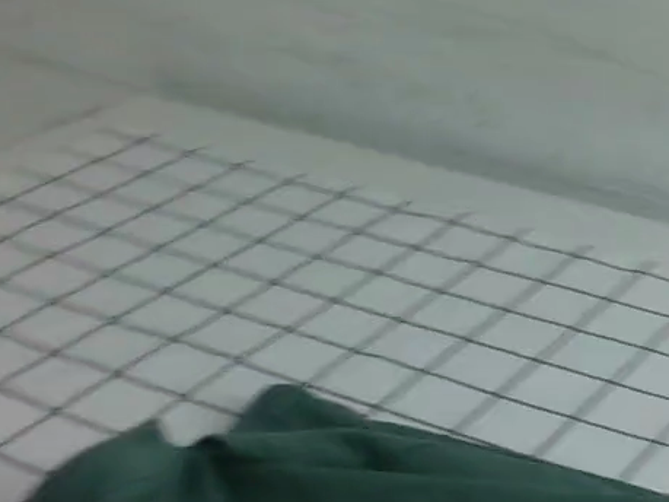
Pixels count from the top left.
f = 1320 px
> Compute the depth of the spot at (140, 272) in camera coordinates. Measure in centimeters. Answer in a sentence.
The spot at (140, 272) lies at roughly 93.1 centimetres from the camera.
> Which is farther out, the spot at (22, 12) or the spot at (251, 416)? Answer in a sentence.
Measured from the camera, the farther of the spot at (22, 12) and the spot at (251, 416) is the spot at (22, 12).
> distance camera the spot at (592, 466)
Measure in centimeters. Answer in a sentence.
Along the camera's viewing axis, the spot at (592, 466) is 65.7 centimetres out.
